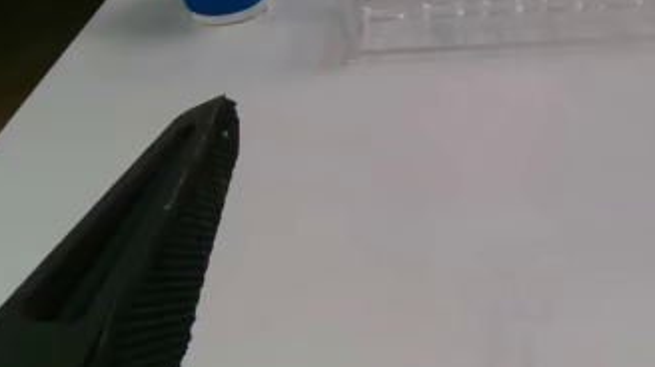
Under 100 centimeters from the camera, the spot at pixel column 332, row 54? (yes/no) yes
Could you estimate how far the spot at pixel column 4, row 204 is from the camera? 37 centimeters
Not the pixel distance, the real one: how far is the spot at pixel column 30, row 76 from the spot at pixel column 332, row 54? 181 centimeters
How far from the spot at pixel column 584, row 90 is the spot at pixel column 430, row 228? 14 centimeters
Please tell me the depth of the spot at pixel column 584, row 90 as seen from the camera. 35 centimeters
Report the depth value at the spot at pixel column 568, row 10. 38 centimeters
In this picture, how far from the camera is the spot at pixel column 430, row 228? 30 centimeters
